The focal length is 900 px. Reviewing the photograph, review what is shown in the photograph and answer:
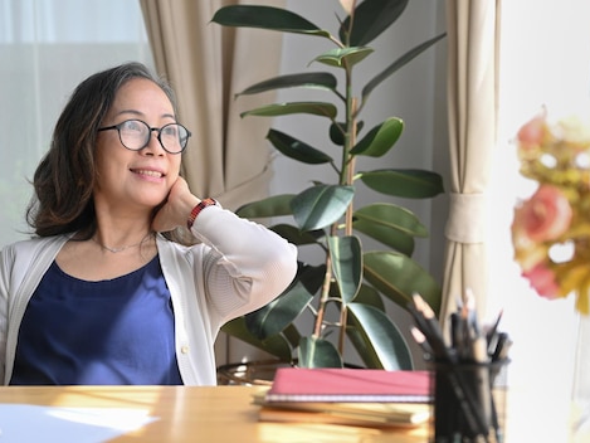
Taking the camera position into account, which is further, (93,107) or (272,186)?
(272,186)

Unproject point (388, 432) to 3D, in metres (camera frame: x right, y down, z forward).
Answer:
(0.12, 0.26, 1.12)

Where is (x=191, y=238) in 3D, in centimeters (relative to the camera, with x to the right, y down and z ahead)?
(-24, 4, 207)

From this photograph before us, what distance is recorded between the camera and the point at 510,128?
2.49 m

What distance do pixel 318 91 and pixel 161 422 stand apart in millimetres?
2200

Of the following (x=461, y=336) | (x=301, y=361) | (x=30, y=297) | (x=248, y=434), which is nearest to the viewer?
(x=461, y=336)

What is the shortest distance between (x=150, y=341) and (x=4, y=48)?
73.3 inches

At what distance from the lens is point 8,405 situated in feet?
4.03

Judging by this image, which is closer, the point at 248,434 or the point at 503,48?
the point at 248,434

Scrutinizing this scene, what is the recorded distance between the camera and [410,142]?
3.14 m

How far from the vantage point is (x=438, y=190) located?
269cm

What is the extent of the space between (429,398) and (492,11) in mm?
1849

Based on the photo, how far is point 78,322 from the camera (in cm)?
173

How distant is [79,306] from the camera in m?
1.75

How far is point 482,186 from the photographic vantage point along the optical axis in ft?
8.73

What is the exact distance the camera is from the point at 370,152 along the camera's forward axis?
8.47 feet

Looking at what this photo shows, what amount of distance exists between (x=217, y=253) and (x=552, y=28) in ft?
3.22

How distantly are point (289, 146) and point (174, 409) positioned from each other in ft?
5.12

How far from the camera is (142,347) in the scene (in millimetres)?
1722

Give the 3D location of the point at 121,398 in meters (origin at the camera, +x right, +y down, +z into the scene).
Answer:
(-0.25, 0.25, 1.29)

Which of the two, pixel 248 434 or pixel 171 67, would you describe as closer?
pixel 248 434

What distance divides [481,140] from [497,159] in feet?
0.24

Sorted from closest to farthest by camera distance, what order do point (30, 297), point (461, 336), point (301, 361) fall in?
point (461, 336) → point (30, 297) → point (301, 361)
